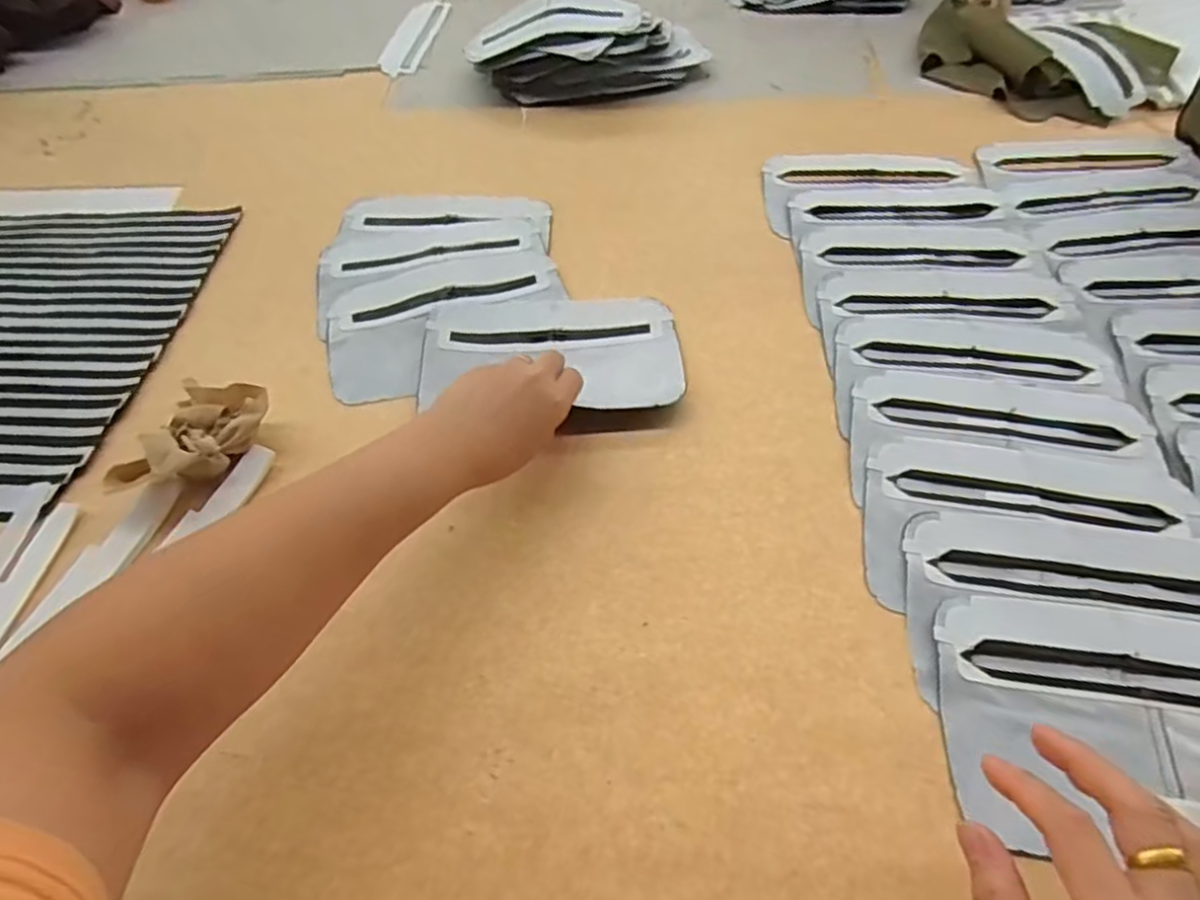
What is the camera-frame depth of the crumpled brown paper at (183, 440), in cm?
45.8
